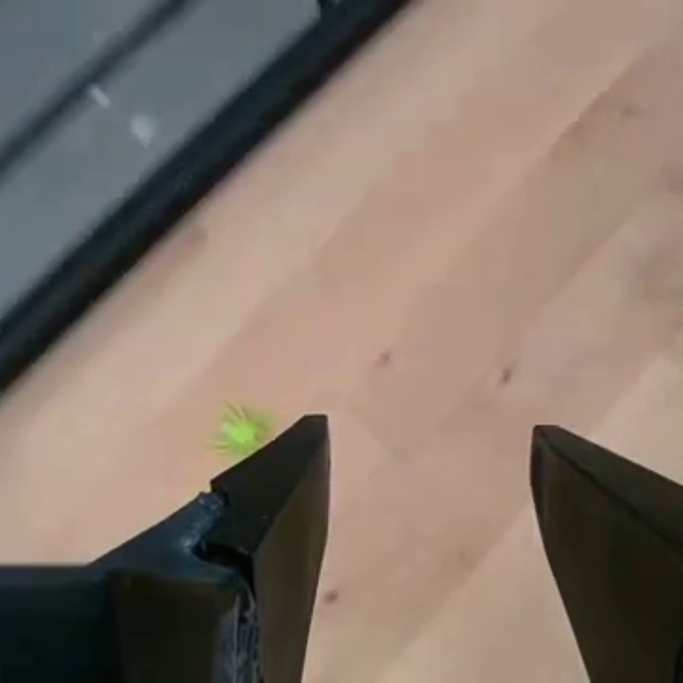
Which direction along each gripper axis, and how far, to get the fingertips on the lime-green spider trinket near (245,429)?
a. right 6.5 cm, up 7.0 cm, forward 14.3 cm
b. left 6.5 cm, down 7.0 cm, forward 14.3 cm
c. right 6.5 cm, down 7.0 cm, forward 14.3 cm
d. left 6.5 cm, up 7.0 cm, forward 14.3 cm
b. left 6.5 cm, down 7.0 cm, forward 14.3 cm
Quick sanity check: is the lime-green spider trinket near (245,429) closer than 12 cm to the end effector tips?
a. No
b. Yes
a. No
